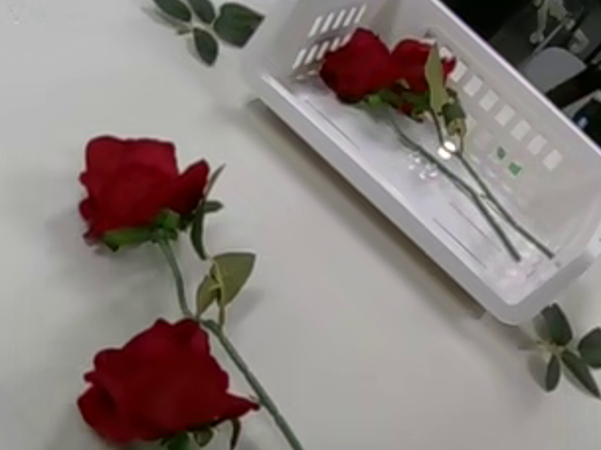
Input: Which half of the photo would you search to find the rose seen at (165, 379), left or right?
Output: Left
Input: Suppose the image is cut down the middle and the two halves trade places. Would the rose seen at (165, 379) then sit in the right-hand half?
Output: Yes
